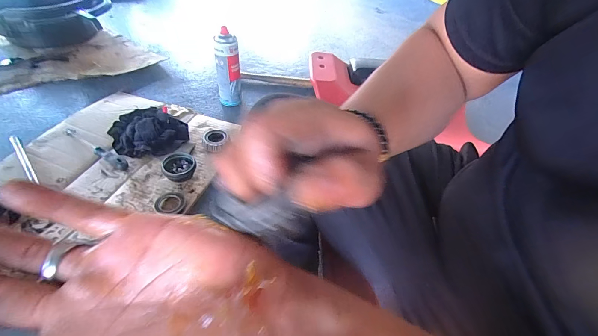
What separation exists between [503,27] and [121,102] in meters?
0.917

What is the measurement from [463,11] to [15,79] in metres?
1.195

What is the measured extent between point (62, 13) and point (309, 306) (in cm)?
127.0

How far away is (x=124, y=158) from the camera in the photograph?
707mm

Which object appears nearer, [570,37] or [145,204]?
[570,37]

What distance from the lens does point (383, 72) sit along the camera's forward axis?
32.6 cm

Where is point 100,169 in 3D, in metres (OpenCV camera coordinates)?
(-0.454, 0.004, 0.689)

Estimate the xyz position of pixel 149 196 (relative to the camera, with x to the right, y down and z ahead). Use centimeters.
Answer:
(-32.3, 6.1, 65.0)

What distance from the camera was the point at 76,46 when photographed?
3.576 feet

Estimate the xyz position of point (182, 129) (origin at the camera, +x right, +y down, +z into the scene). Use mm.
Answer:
(-307, -101, 796)

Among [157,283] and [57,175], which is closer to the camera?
[157,283]

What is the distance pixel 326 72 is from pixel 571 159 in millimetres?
740

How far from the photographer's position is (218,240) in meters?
0.135

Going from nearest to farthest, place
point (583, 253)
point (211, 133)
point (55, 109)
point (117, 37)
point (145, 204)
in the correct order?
point (583, 253) → point (145, 204) → point (211, 133) → point (55, 109) → point (117, 37)

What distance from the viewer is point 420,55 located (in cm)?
32.4

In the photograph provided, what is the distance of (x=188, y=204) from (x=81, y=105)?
0.519 m

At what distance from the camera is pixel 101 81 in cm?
90.9

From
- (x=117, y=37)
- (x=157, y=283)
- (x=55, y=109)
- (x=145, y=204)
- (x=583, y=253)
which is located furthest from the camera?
(x=117, y=37)

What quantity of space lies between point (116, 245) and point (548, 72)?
10.95 inches

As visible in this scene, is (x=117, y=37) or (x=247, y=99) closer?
(x=247, y=99)

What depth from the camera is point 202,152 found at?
74.1cm

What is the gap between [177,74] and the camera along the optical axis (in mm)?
1010

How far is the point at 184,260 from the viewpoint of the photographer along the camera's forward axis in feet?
0.428
